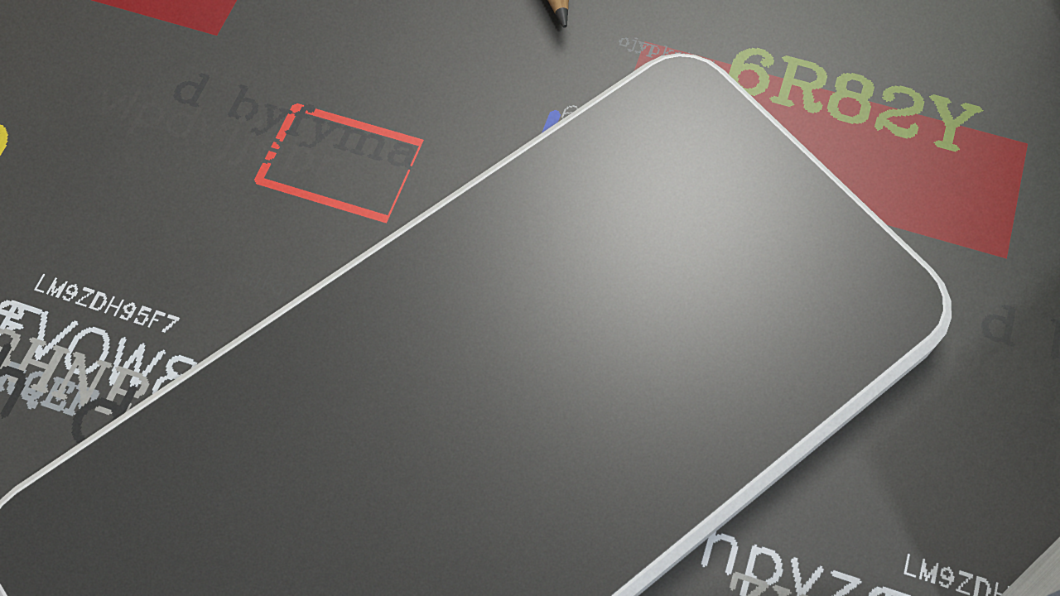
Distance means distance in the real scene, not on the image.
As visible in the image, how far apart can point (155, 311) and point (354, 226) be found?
39mm

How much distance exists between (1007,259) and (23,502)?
0.177 meters

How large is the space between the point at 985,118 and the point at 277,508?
15.3cm

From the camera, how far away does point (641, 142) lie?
211mm

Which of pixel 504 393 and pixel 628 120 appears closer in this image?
pixel 504 393

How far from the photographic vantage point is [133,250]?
0.694 ft

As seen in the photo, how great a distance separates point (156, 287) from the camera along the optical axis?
0.683 feet

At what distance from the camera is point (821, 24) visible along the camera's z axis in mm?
232

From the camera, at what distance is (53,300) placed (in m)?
0.207

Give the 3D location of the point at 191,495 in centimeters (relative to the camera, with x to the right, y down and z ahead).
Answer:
(-5.5, 3.2, 18.3)

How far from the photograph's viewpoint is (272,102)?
0.739ft

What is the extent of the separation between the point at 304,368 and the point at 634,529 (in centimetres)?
6.2

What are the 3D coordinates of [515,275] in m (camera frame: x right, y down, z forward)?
(-0.003, -0.004, 0.199)

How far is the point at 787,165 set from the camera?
20.8 cm

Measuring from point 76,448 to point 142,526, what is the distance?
0.062 feet

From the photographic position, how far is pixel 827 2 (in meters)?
0.235

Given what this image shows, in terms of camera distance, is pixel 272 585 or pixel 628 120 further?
pixel 628 120

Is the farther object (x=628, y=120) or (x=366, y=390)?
(x=628, y=120)

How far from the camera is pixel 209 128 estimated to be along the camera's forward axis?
0.223 meters

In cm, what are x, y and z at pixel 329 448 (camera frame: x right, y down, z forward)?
(-3.3, 2.5, 18.6)

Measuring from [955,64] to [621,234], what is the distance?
82 millimetres
